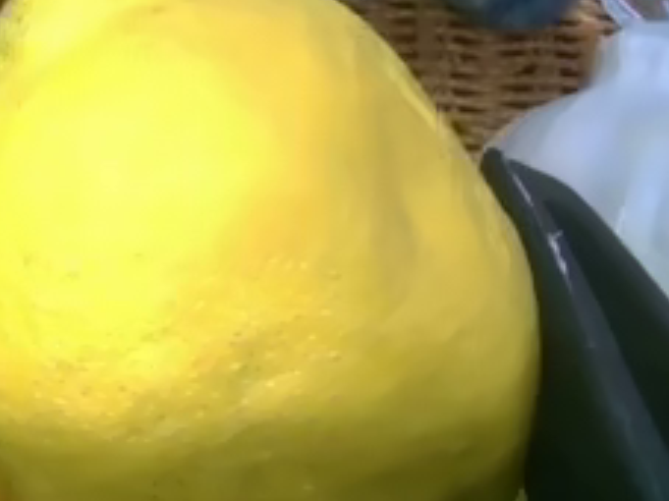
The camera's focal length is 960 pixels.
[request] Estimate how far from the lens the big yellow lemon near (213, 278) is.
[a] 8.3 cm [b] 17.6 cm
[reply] [a] 8.3 cm
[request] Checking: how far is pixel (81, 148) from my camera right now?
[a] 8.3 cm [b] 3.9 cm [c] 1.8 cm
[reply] [a] 8.3 cm
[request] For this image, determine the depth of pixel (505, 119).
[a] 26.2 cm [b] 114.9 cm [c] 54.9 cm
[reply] [a] 26.2 cm
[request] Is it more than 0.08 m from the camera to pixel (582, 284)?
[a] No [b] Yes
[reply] [b] Yes
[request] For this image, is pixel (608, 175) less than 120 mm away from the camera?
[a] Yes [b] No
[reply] [b] No
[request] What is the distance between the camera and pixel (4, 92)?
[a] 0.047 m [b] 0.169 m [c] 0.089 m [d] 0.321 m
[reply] [c] 0.089 m
